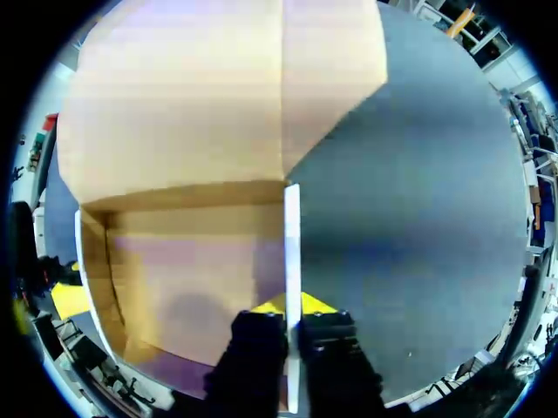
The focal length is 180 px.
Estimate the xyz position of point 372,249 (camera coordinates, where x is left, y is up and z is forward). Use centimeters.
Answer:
(-5.5, -1.8, 11.5)

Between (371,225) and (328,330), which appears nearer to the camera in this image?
(328,330)

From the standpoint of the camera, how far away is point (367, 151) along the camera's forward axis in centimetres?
11.5

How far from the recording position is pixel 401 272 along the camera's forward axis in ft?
0.38

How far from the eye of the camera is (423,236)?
11.6 cm

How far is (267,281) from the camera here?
4.42 inches

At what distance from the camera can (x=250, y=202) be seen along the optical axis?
0.368 ft

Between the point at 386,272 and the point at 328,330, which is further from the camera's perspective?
the point at 386,272

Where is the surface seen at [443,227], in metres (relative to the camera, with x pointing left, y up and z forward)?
(-0.128, -0.004, 0.115)

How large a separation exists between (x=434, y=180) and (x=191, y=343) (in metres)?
0.25

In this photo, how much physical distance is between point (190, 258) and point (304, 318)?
3.48 inches

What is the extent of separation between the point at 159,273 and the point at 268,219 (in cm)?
10.0

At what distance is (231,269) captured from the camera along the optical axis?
113 millimetres

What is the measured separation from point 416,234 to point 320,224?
7.7cm

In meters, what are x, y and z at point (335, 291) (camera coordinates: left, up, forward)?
(-0.030, -0.046, 0.116)

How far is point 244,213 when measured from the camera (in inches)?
4.42

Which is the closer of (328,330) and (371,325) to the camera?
(328,330)

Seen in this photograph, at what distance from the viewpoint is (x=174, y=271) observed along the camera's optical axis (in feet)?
0.37

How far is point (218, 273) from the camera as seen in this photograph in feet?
0.37

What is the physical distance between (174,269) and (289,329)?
95 millimetres

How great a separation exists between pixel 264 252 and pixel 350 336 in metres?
0.07
